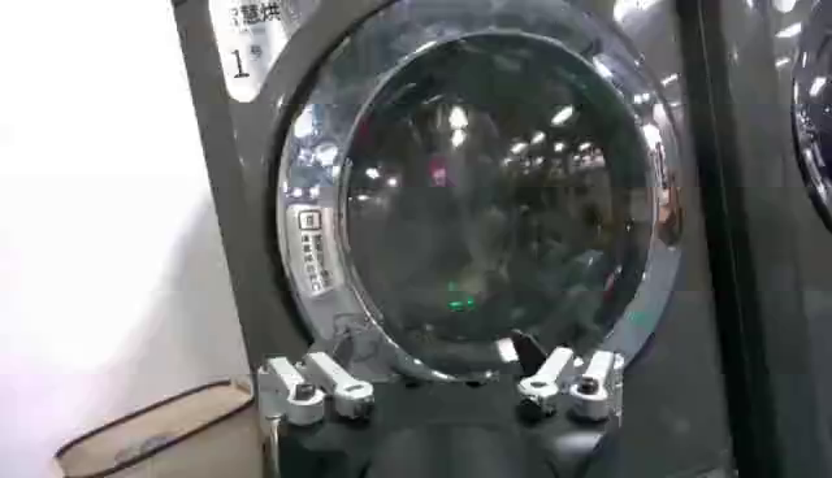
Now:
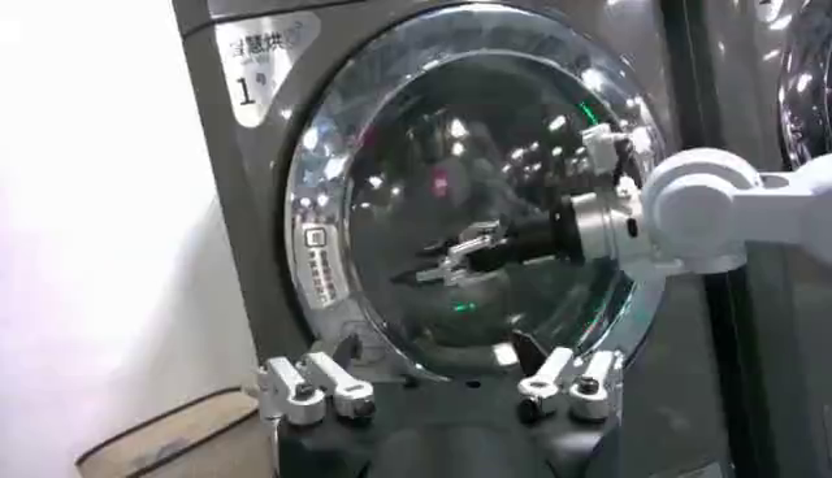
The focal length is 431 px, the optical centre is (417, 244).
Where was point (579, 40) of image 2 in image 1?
[591, 24]
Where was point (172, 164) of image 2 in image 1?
[166, 151]
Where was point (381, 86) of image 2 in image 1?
[381, 64]
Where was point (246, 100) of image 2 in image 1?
[239, 73]
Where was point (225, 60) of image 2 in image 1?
[218, 29]
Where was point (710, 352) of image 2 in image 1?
[716, 355]
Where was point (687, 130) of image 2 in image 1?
[700, 130]
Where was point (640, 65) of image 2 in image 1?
[655, 57]
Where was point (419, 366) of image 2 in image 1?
[417, 362]
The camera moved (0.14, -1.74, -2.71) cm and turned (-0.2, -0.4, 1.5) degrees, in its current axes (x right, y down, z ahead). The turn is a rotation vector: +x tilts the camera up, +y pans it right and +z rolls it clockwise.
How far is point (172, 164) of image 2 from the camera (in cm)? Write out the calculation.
In image 1: (166, 151)
Lens distortion: small
With the camera's turn undone = (166, 151) rotated by (0.2, 0.4, -1.5) degrees = (167, 156)
Parallax in y = 156 - 164 = -8 px, too small to triangulate
Depth ≈ 127.8 cm
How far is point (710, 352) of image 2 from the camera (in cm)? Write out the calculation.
In image 1: (716, 355)
Lens distortion: small
With the camera's turn undone = (716, 355) rotated by (0.2, 0.4, -1.5) degrees = (723, 346)
Parallax in x = 723 - 710 = 13 px
Pixels from centre = 723 - 417 = 306 px
Depth = (focal length × move right - pixels from centre × move ahead) / parallax = (431 × 0.14 - 306 × (-2.71)) / 13 = (60.34 - (-829.26)) / 13 = 889.6 / 13 = 68.4 cm
